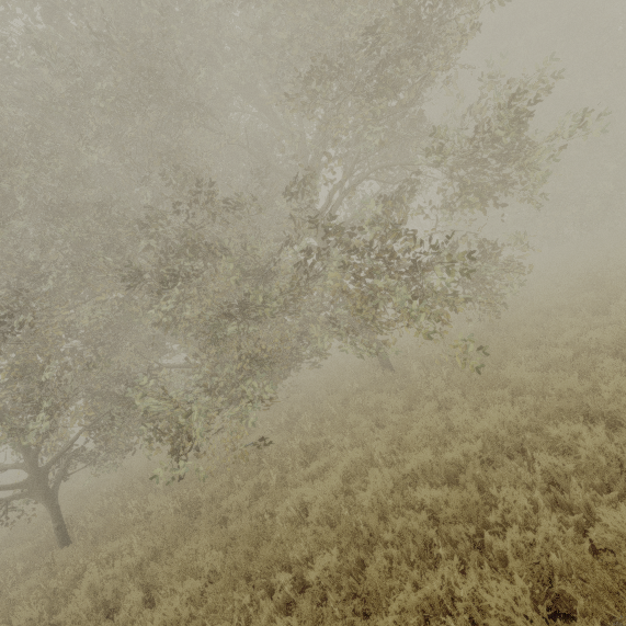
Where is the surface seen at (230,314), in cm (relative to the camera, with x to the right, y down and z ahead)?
(-171, 2, 721)

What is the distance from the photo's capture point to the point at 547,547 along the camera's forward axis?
378 centimetres

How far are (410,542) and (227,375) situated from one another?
587 cm

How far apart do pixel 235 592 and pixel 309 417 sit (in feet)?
19.3

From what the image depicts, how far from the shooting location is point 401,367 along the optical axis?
1190 centimetres

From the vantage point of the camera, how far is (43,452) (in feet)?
38.0

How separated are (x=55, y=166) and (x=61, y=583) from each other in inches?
361

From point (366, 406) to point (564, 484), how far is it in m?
5.21

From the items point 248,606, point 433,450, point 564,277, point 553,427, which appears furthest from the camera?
point 564,277

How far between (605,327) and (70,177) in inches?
540

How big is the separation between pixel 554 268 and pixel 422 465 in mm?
13304

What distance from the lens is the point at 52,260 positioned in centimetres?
954

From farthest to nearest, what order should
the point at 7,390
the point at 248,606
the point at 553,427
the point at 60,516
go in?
the point at 60,516
the point at 7,390
the point at 553,427
the point at 248,606

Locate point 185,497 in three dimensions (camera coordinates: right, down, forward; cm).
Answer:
(-312, 451, 855)

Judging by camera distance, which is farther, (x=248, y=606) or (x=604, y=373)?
(x=604, y=373)

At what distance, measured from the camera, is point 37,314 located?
26.9 ft

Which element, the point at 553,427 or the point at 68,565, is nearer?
the point at 553,427

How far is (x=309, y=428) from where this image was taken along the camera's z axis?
9635 millimetres

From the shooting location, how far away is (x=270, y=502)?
6.97 m

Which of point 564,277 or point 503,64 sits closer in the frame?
point 503,64

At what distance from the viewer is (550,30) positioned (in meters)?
15.6

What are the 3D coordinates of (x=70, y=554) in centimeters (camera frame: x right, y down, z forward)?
(-564, 560, 805)

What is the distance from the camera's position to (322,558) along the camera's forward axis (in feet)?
15.3
